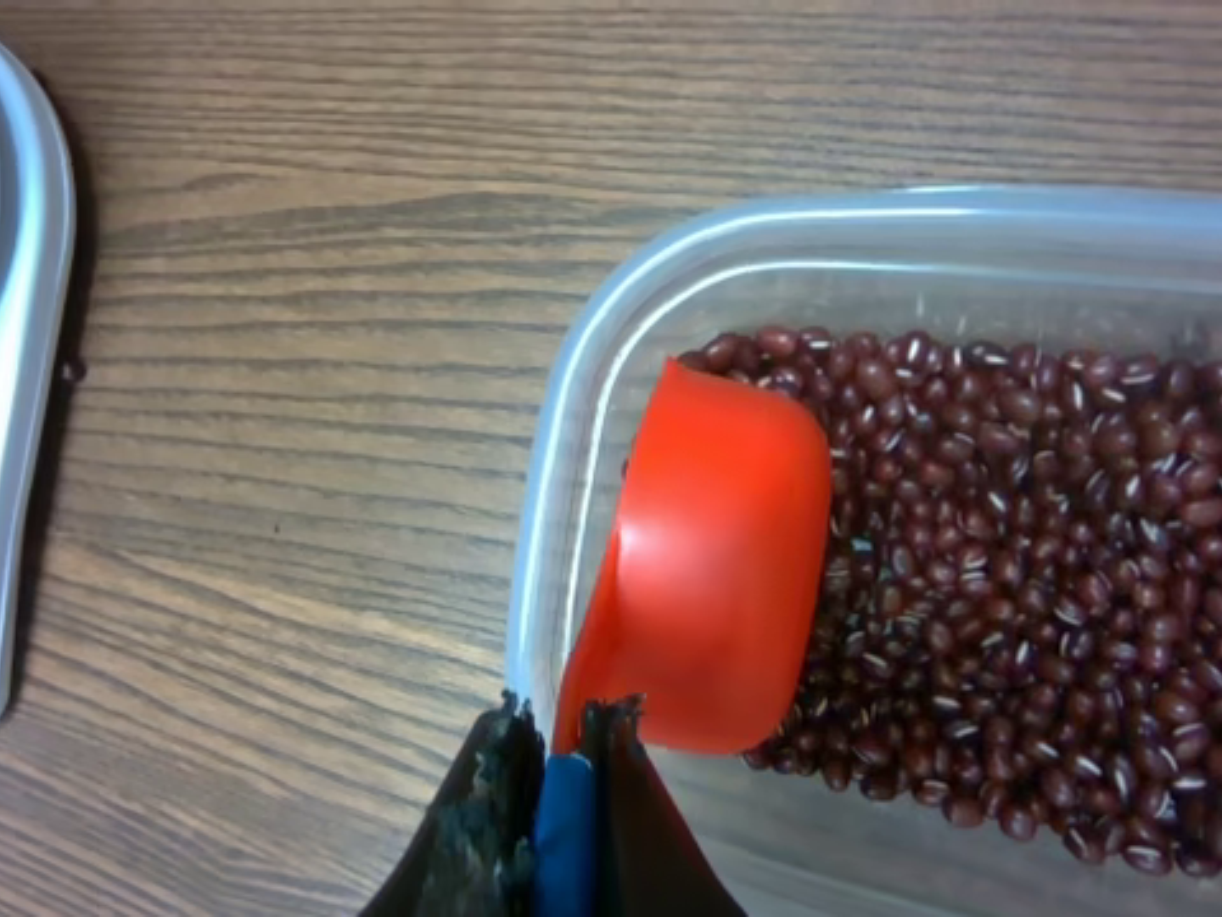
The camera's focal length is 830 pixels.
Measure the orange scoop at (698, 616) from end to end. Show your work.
Physical span ≈ 5.5 cm
Opposite edges: (661, 741), (766, 392)
Span in pixels = sqrt((766 - 661)^2 + (741 - 392)^2) = 364 px
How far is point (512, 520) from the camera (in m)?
0.216
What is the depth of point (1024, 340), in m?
0.156
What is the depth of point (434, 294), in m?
0.229
